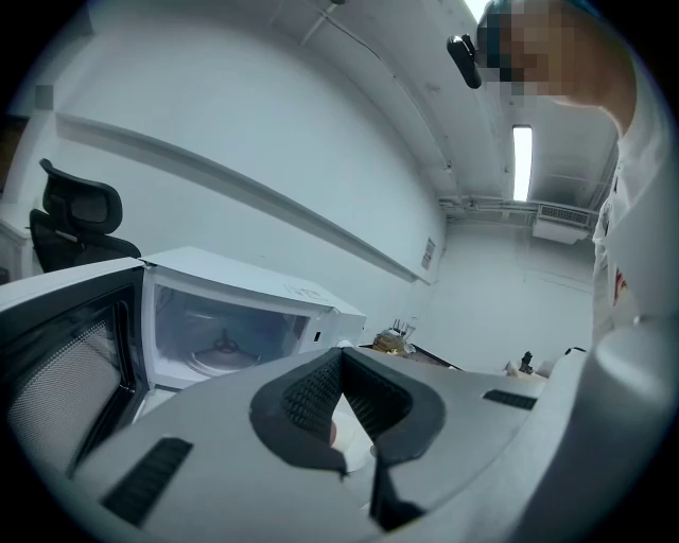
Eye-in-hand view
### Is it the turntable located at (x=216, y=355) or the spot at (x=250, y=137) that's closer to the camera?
It's the turntable located at (x=216, y=355).

